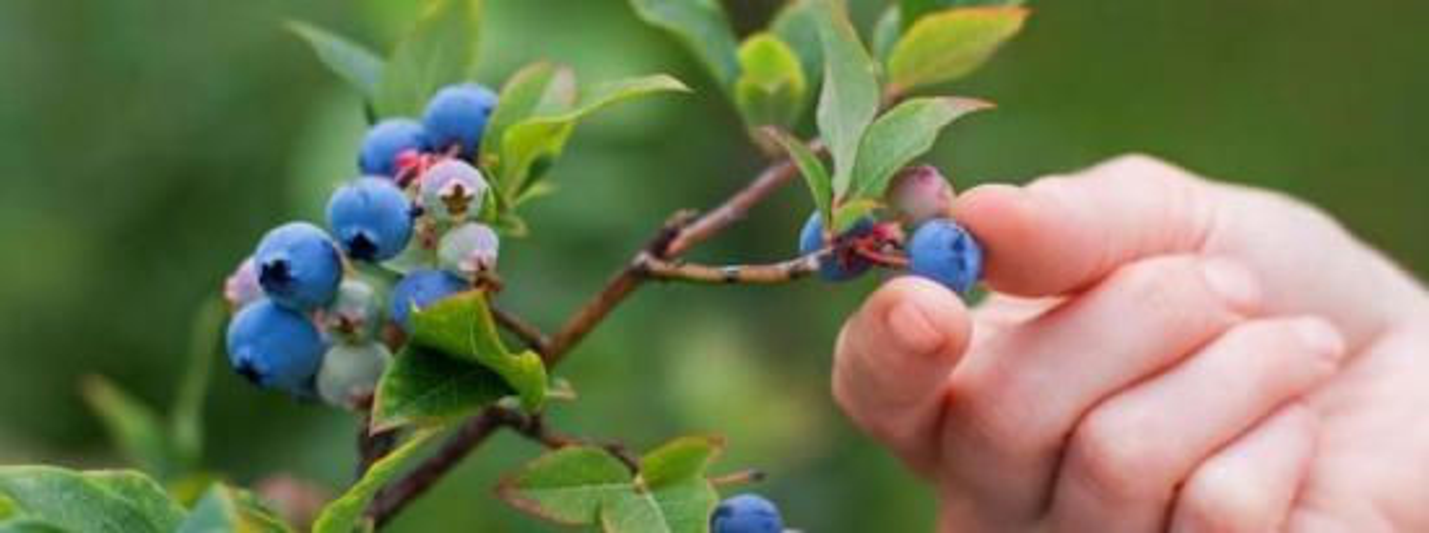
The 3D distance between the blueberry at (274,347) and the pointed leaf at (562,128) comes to 56 millimeters.
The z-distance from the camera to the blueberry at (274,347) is 474 millimeters.
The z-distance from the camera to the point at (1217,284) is 587 millimeters.
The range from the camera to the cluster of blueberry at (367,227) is 456 millimeters.
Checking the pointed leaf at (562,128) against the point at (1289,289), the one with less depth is the pointed leaf at (562,128).
